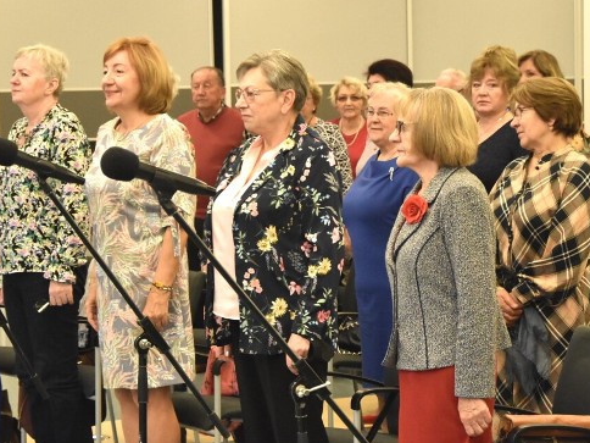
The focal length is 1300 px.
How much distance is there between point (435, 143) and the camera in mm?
3376

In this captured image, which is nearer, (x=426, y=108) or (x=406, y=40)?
(x=426, y=108)

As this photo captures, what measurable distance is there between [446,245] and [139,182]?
133 cm

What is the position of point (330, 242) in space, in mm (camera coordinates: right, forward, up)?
(102, 3692, -59)

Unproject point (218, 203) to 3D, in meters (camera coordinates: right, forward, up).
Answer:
(-0.23, 3.92, 0.06)

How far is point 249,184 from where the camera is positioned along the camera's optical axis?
3.80 meters

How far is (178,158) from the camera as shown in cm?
431

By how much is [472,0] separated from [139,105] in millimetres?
5564

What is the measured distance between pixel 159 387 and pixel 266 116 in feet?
3.69

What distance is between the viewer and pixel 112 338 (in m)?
4.39

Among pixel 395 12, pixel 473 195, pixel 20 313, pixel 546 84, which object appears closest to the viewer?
pixel 473 195

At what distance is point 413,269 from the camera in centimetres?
335

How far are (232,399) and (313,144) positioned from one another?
55.7 inches

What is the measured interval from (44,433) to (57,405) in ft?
0.80

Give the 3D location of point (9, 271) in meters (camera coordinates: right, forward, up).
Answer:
(-1.09, 4.96, -0.19)

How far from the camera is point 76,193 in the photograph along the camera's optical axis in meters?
4.83

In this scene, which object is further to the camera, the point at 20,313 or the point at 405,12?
the point at 405,12

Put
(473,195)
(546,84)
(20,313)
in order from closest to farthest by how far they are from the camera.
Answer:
(473,195) < (546,84) < (20,313)

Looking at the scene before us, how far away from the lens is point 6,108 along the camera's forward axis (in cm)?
828

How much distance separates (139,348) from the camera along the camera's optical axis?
10.3 ft

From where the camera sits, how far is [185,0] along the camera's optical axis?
872cm

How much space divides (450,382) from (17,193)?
2166mm

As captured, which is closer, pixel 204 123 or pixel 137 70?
pixel 137 70
